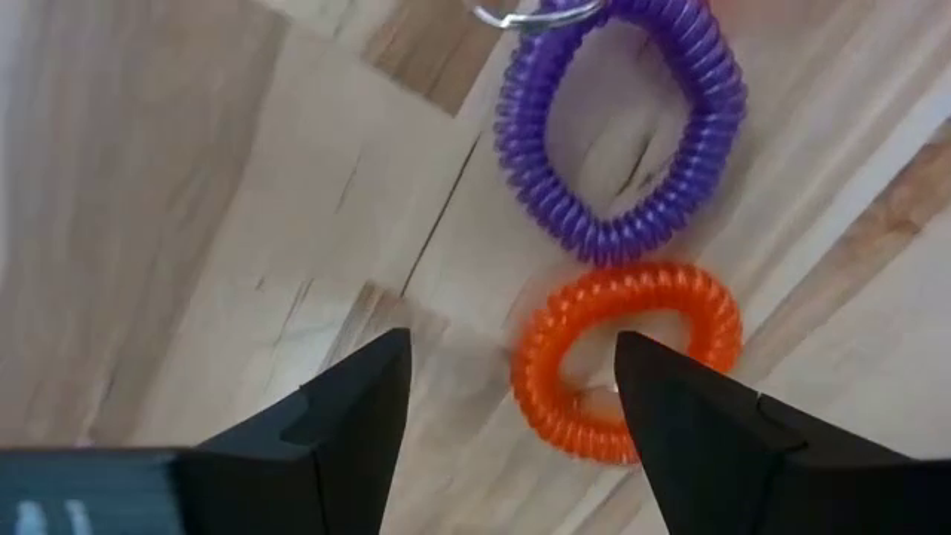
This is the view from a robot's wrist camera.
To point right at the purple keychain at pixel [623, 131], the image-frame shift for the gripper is up.
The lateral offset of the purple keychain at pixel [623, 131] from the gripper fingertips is two centimetres right.
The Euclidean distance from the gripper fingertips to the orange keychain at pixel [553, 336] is one centimetre.
